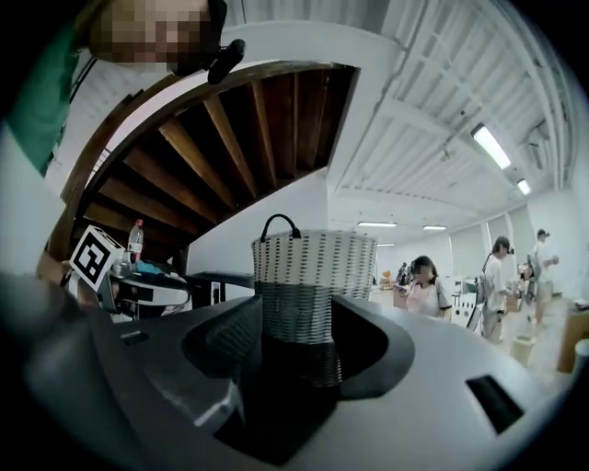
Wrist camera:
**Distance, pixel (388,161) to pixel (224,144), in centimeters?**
211.5 centimeters.

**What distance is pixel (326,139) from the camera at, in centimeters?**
144.1 centimeters.

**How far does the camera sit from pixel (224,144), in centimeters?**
81.2 centimeters.

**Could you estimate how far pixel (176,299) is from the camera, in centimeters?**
15.7 centimeters.

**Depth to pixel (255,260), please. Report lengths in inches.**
17.5 inches.

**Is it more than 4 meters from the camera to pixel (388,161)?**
No.

